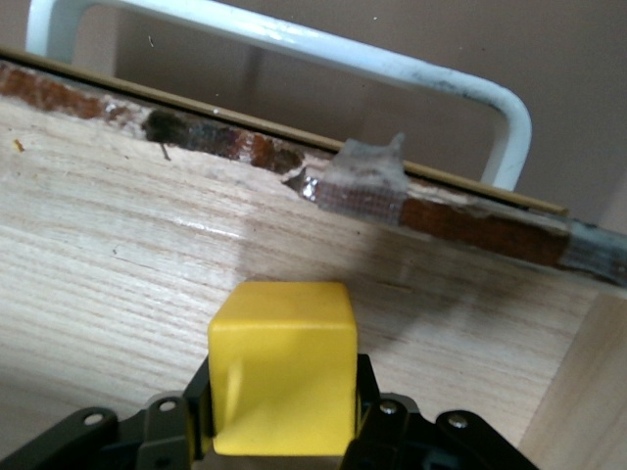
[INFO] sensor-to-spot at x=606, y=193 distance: 263mm.
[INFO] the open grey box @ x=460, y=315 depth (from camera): Not found.
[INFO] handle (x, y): x=295, y=45
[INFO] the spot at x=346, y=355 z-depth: 123mm.
